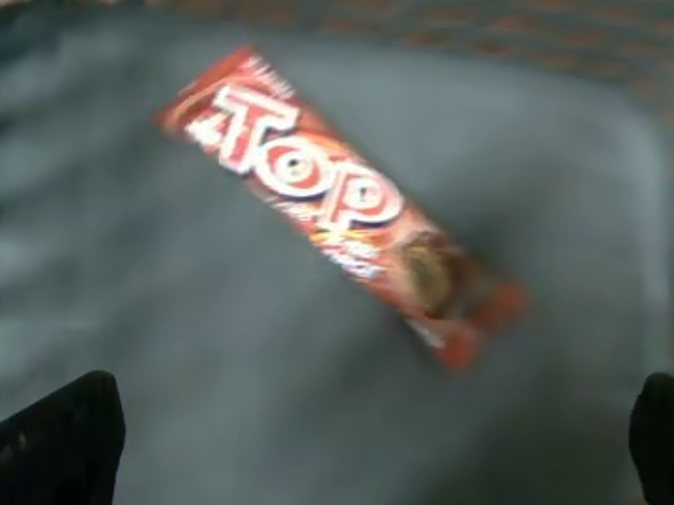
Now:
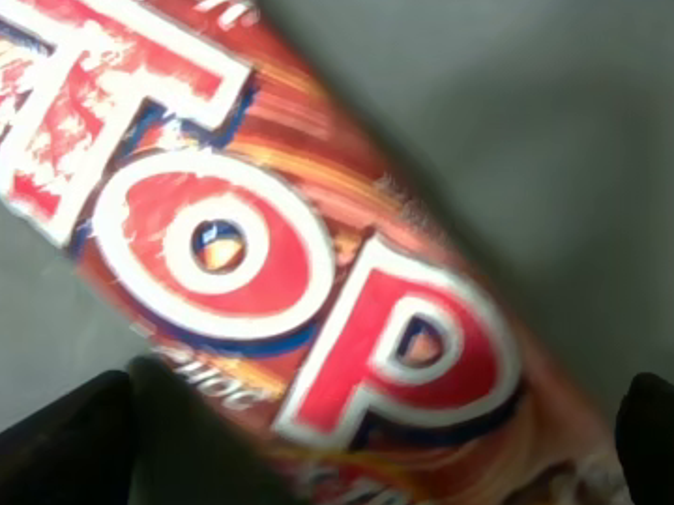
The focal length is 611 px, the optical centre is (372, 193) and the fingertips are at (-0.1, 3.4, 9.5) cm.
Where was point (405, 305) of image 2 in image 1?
[359, 182]
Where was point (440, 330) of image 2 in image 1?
[373, 190]
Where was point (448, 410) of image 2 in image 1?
[379, 215]
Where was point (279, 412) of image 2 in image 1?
[320, 219]
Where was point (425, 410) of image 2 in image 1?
[371, 216]
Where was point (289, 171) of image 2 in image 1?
[314, 141]
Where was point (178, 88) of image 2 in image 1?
[276, 120]
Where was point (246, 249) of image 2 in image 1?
[304, 167]
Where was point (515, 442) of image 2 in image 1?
[405, 225]
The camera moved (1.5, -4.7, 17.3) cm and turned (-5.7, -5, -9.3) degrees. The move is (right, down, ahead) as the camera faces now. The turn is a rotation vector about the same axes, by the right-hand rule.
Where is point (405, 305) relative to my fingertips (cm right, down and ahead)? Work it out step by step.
Match in image 1: (359, 182)
Lens distortion: small
With the camera's turn undone = (359, 182) rotated by (5.7, 5, 9.3) degrees = (419, 123)
Shift in y = 123 − 305 = -182 px
Pixels from centre = 123 − 193 = -70 px
Depth = (focal length × move down − pixels from centre × move ahead) ÷ shift = (611 × (-4.7) − (-70) × 17.3) ÷ (-182) = (-2871.7 − (-1211)) ÷ (-182) = -1660.7 ÷ (-182) = 9.1 cm
Right of the camera = (x − centre x) × depth ÷ focal length = (405 − 372) × 9.1 ÷ 611 = 0.5 cm
Down from the camera = (y − centre y) × depth ÷ focal length = (305 − 193) × 9.1 ÷ 611 = 1.7 cm
From the fingertips = (right, down, depth) − fingertips = (0.5, 1.7, 9.1) − (-0.1, 3.4, 9.5) = (0.6, -1.7, -0.4) cm
If I closed now, would that point be between the fingertips? maybe
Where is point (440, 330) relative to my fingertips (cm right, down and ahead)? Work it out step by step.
Match in image 1: (373, 190)
Lens distortion: small
With the camera's turn undone = (373, 190) rotated by (5.7, 5, 9.3) degrees = (432, 134)
Shift in y = 134 − 330 = -196 px
Pixels from centre = 134 − 193 = -59 px
Depth = (focal length × move down − pixels from centre × move ahead) ÷ shift = (611 × (-4.7) − (-59) × 17.3) ÷ (-196) = (-2871.7 − (-1020.7)) ÷ (-196) = -1851 ÷ (-196) = 9.4 cm
Right of the camera = (x − centre x) × depth ÷ focal length = (440 − 372) × 9.4 ÷ 611 = 1.0 cm
Down from the camera = (y − centre y) × depth ÷ focal length = (330 − 193) × 9.4 ÷ 611 = 2.1 cm
From the fingertips = (right, down, depth) − fingertips = (1.0, 2.1, 9.4) − (-0.1, 3.4, 9.5) = (1.1, -1.3, -0.1) cm
If I closed now, would that point be between the fingertips? maybe
